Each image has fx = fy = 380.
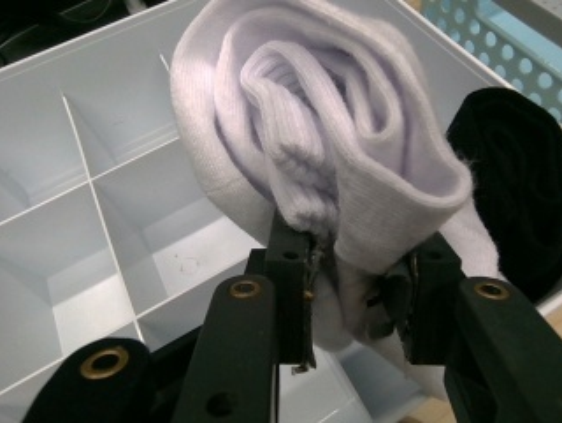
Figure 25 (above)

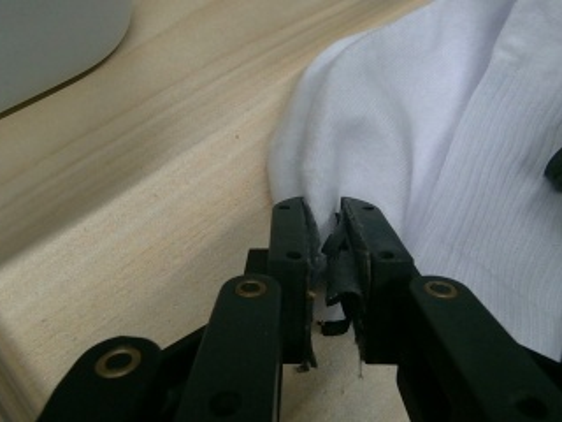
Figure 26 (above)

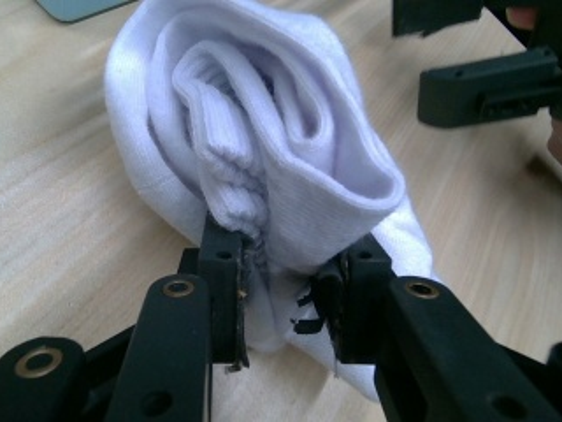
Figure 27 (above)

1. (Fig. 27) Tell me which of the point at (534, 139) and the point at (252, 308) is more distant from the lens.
point at (534, 139)
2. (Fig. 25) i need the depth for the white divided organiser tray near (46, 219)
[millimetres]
202
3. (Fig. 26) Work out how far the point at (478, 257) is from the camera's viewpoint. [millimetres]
130
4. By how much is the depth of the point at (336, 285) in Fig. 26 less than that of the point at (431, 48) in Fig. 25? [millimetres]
105
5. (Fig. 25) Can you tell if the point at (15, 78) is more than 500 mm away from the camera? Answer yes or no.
No
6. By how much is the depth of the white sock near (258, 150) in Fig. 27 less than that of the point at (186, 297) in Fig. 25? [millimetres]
80
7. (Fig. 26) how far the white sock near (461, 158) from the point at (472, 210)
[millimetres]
19
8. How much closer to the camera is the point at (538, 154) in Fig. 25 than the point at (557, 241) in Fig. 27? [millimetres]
88
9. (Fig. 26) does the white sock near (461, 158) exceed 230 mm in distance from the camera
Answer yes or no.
No
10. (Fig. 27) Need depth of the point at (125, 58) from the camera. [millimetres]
81
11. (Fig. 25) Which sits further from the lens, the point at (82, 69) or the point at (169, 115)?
point at (169, 115)
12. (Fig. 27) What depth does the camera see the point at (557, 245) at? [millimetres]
226
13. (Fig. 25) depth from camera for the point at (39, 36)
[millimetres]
1523
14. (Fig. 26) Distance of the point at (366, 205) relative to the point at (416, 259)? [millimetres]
35
